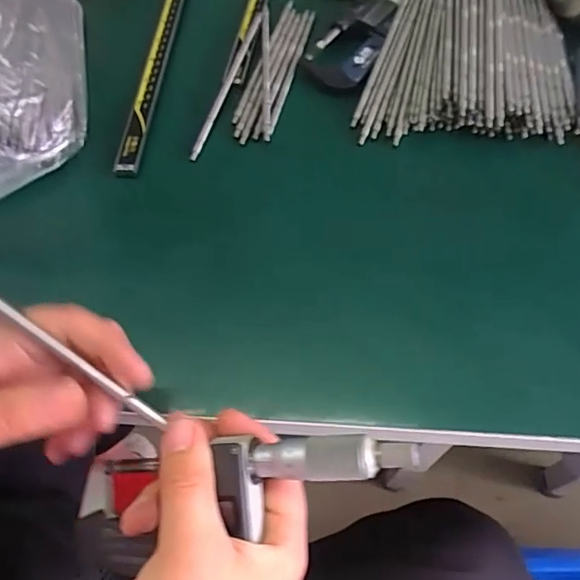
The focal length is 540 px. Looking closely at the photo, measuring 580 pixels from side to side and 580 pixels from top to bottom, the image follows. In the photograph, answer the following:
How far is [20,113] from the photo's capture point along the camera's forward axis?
0.332m

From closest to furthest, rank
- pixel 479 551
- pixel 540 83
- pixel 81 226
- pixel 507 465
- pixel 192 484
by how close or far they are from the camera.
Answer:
pixel 192 484 < pixel 81 226 < pixel 540 83 < pixel 479 551 < pixel 507 465

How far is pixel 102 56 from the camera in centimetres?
46.4

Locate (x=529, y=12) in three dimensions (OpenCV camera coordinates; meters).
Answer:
(0.197, -0.228, 0.436)

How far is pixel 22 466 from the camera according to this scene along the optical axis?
0.409 metres

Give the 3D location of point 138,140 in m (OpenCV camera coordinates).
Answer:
(-0.105, -0.104, 0.380)

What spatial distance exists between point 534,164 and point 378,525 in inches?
13.43

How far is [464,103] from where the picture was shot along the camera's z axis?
0.371 m

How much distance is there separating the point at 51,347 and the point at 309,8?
37.8 cm

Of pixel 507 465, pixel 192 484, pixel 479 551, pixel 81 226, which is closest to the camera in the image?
pixel 192 484

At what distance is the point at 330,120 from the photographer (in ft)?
1.305

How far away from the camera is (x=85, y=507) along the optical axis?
255 mm

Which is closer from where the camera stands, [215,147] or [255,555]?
[255,555]

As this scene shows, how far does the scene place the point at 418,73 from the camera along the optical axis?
0.406m

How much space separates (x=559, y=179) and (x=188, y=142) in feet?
0.877

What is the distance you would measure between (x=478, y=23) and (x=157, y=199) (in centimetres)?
27.3

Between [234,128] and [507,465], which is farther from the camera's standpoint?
[507,465]

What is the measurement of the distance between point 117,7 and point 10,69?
0.676 ft

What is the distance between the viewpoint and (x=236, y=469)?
0.738 feet

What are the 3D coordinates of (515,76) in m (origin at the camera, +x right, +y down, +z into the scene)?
(0.166, -0.156, 0.390)

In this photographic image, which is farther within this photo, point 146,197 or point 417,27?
point 417,27

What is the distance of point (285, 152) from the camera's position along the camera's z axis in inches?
15.03

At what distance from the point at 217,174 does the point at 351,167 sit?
9.3 centimetres
